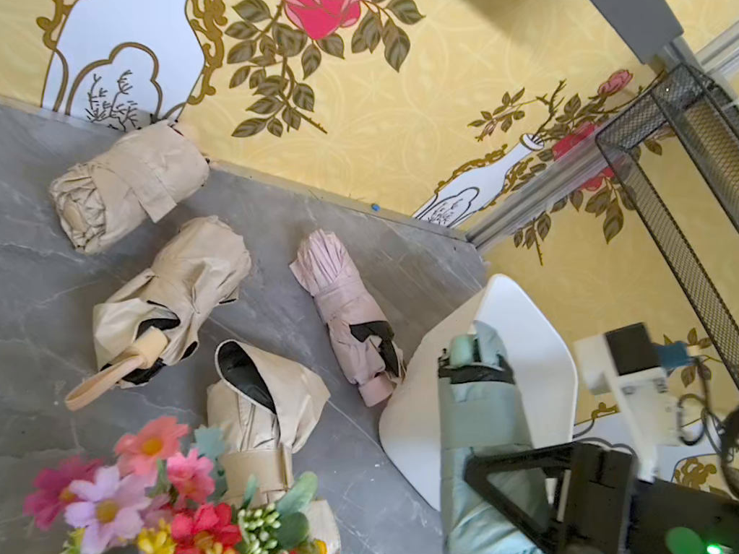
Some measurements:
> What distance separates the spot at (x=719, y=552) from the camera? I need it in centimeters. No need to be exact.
Somewhere near 25cm.
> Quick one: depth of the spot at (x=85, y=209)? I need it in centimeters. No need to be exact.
Estimated at 38cm.
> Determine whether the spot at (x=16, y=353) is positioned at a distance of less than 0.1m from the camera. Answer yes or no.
No
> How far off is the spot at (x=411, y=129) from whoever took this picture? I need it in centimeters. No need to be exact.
67cm or so.
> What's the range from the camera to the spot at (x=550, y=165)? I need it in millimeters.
It's roughly 856mm from the lens.
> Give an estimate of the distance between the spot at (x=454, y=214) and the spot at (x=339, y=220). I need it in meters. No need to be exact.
Best guess: 0.29m.
